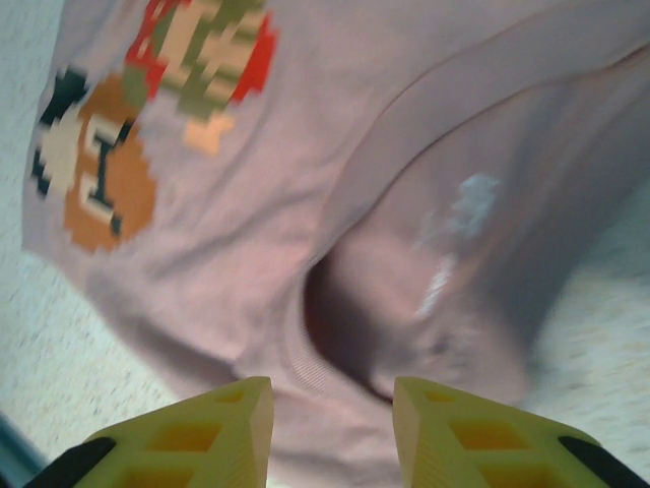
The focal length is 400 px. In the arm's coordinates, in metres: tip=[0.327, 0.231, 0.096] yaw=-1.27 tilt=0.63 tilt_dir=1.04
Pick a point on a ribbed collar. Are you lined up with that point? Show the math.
Ribbed collar: pixel (306, 371)
Going straight down, the gripper lands at: (412, 333)
Error right in the picture ≈ -0.042 m
Error up in the picture ≈ -0.017 m
Picture right, in the arm's axes = (cos(yaw), sin(yaw)) = (cos(-1.27), sin(-1.27)) = (0.296, -0.955)
Picture up, in the arm's axes = (-sin(yaw), cos(yaw)) = (0.955, 0.296)
Move = error right × picture right + error up × picture up = -0.042 × (0.296, -0.955) + (-0.017) × (0.955, 0.296) = (-0.029, 0.035) m
Goal = tip + move = (0.327, 0.231) + (-0.029, 0.035) = (0.298, 0.266) m
Length of the move = √((-0.029)² + 0.035²) = 0.045 m
Lined up (within 0.02 m)? 0.045 ≥ 0.02, so no
